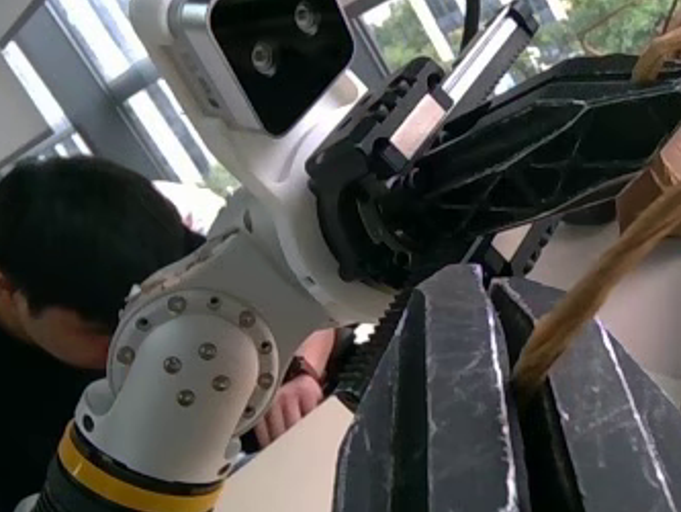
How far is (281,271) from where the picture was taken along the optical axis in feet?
0.837

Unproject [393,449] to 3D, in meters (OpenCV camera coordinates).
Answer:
(0.004, 0.016, 0.067)

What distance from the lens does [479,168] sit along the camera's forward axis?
0.181m

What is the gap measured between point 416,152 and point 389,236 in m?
0.022

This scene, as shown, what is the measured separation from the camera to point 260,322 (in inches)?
10.20

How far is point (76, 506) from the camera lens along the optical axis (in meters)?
0.268

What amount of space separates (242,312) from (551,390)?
0.636 feet

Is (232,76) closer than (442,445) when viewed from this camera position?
No

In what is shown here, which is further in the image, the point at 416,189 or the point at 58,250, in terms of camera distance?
the point at 58,250

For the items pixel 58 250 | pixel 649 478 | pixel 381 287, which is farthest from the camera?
pixel 58 250

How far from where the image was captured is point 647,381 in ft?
0.235

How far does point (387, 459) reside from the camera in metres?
0.066

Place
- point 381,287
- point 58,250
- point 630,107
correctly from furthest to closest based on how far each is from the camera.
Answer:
1. point 58,250
2. point 381,287
3. point 630,107

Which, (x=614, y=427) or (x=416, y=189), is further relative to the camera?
(x=416, y=189)

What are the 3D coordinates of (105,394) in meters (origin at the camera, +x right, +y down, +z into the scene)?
(-0.074, 0.044, 0.269)

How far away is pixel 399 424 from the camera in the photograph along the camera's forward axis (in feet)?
0.224

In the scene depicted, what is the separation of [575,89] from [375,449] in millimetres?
114

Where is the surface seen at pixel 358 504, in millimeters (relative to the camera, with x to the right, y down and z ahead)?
(2, 20, 65)

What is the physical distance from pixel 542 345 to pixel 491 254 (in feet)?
0.449

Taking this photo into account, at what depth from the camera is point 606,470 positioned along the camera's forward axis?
6.3 centimetres

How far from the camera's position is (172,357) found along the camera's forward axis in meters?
0.259

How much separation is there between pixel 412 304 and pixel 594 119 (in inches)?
3.43

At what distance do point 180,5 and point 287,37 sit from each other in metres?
0.027
